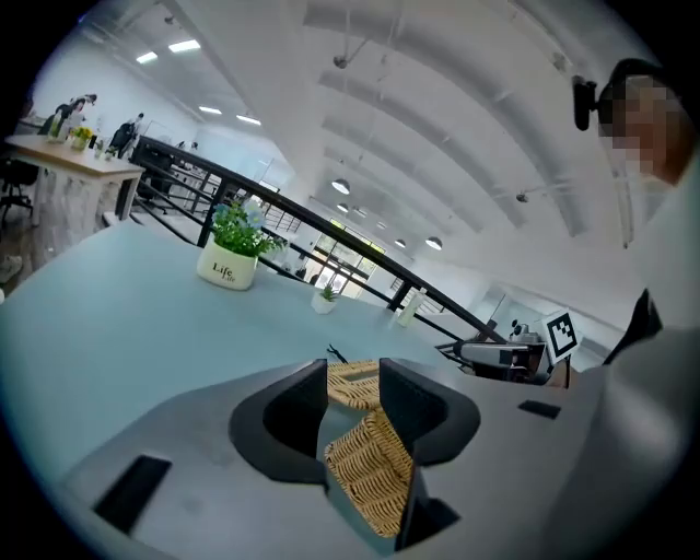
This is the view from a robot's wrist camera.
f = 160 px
**Question:** Now determine: pixel column 346, row 131 or pixel column 450, row 154, which is farther from the camera?
**Answer:** pixel column 346, row 131

**Question:** distance pixel column 479, row 152 and pixel column 257, row 247
I need it in meters. Round it. Just the number.
**Answer:** 3.9

**Question:** Estimate depth: pixel column 257, row 247. I need it in meters. Round it. Just the number.
**Answer:** 0.3

**Question:** Is pixel column 388, row 158 set back farther from the camera than pixel column 479, row 152?
**Answer:** yes

**Question:** Compared to pixel column 240, row 283, how much farther from the lens is pixel column 431, row 182, in meters? Round it. Just the number.
**Answer:** 3.4

